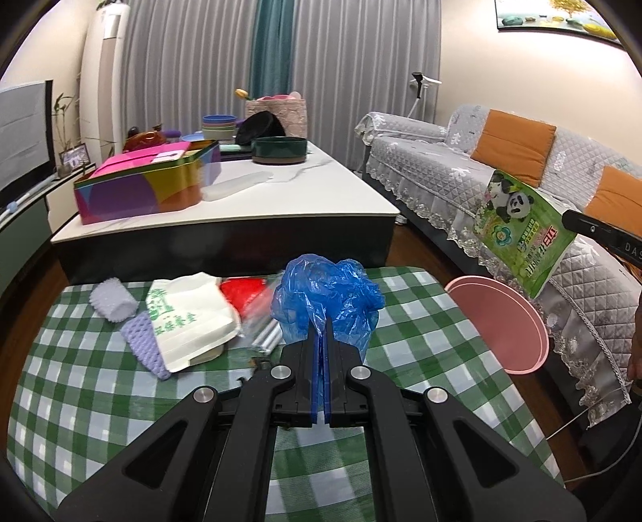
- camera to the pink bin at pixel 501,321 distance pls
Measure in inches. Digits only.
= 17.3
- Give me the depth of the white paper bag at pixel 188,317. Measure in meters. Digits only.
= 0.229
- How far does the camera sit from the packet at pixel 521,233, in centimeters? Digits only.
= 20.5
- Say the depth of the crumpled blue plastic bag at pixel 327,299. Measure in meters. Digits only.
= 0.129
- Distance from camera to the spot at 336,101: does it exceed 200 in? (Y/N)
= N
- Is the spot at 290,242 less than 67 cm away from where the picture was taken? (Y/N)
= Y
